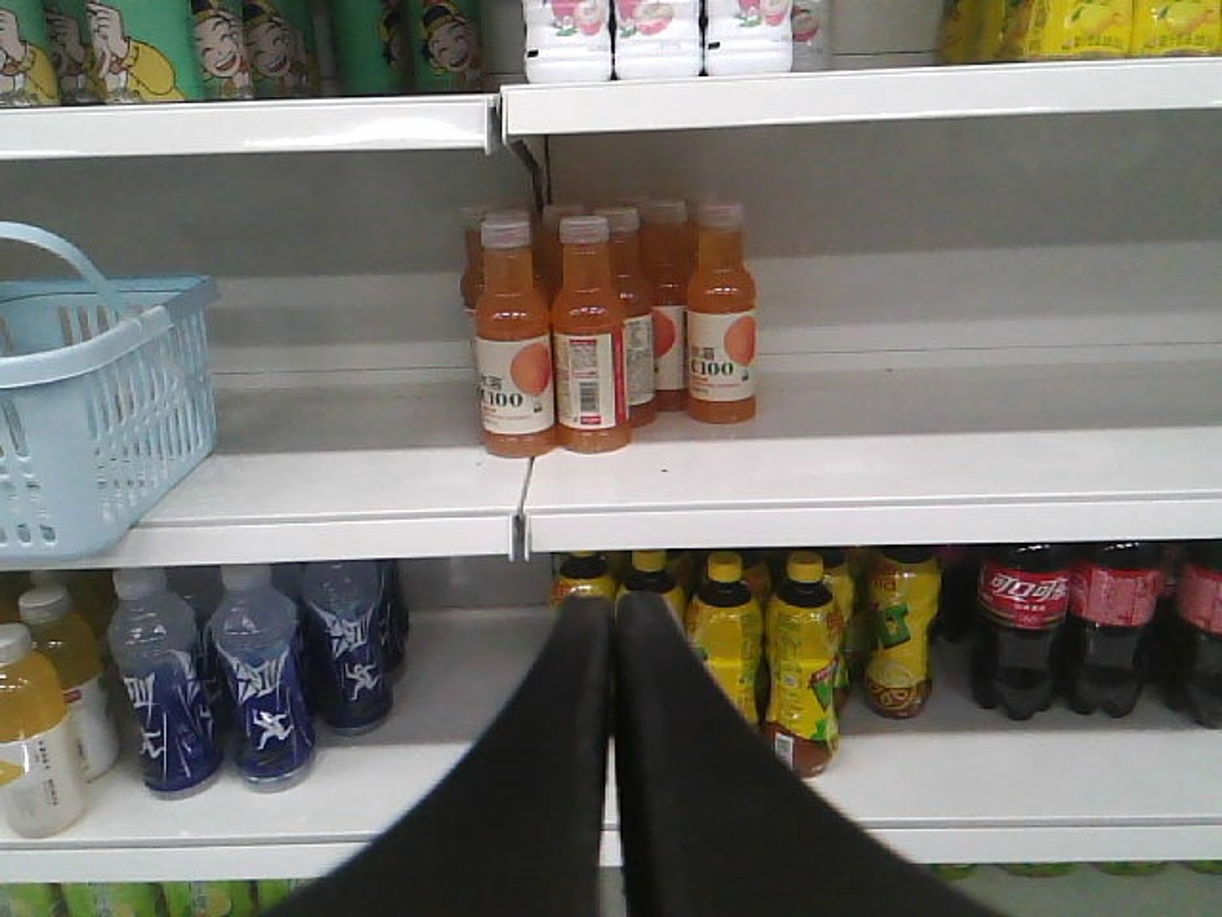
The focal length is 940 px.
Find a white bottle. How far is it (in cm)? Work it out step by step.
Pixel: (562, 37)
Endpoints: (526, 41), (610, 41)
Span in the image = 610 - 526 = 84 px
Physical span ~ 6.0 cm
Distance from the camera = focal length * physical span / span in the image = 940 * 6.0 / 84 = 67.1 cm
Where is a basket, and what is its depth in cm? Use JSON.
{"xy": [107, 409], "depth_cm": 65.5}
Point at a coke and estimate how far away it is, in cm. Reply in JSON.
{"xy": [1024, 577], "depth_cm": 86.7}
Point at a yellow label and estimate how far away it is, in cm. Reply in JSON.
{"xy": [1169, 27], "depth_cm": 66.1}
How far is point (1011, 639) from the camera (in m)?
0.89
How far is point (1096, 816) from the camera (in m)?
0.80
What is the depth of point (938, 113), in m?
0.59
